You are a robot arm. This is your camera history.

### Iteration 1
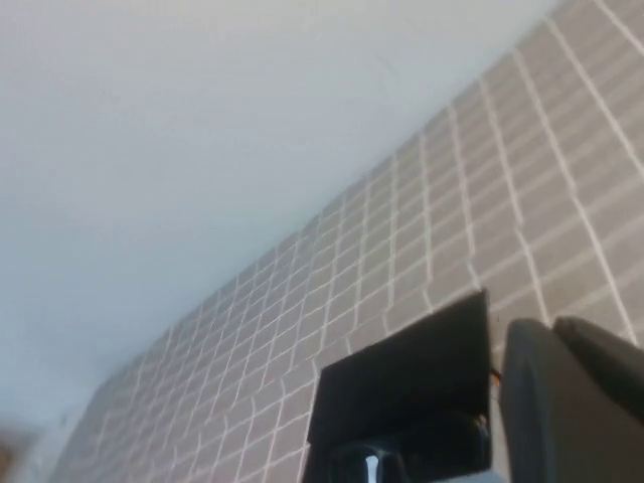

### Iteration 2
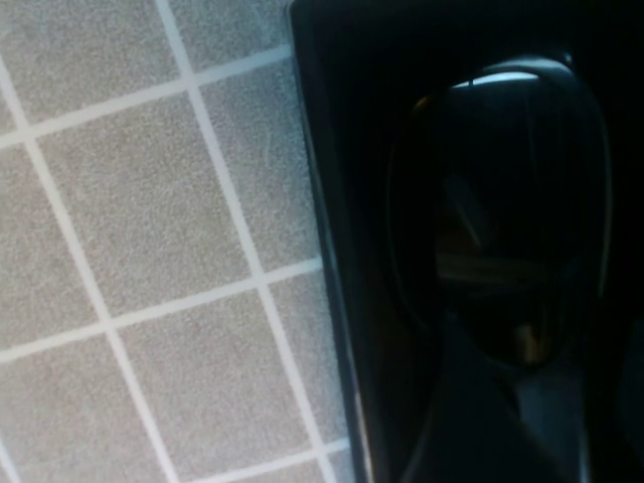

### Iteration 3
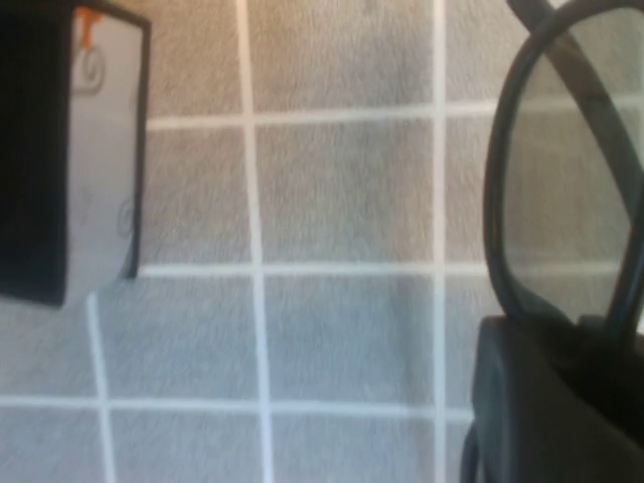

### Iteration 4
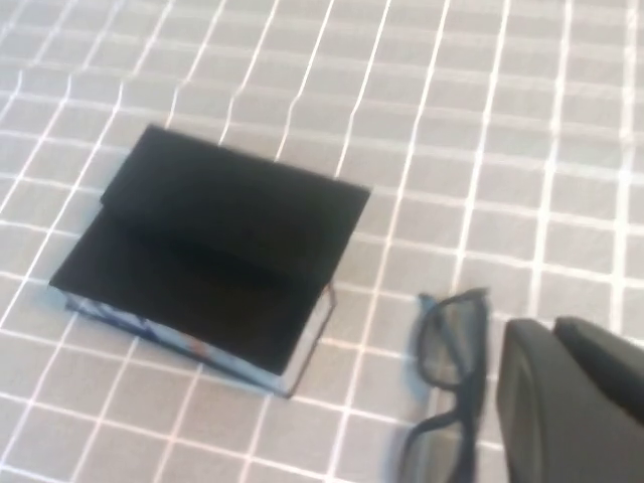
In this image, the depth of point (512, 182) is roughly 16.8 in.
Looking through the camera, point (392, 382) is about 14.4 in away.
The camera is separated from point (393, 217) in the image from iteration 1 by 27.6 in.
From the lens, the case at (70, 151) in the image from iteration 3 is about 5.2 in away.
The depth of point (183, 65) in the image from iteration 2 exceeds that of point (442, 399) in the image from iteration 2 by 2.0 in.
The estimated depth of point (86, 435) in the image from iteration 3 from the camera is 7.3 in.
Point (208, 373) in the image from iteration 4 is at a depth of 15.0 in.
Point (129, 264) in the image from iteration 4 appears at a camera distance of 14.9 in.
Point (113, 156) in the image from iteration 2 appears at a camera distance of 5.5 in.
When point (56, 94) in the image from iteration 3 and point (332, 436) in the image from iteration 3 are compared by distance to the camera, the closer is point (56, 94) in the image from iteration 3.
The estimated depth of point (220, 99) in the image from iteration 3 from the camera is 6.3 in.
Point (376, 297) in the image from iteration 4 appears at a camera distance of 15.6 in.
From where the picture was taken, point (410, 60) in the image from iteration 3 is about 6.0 in away.
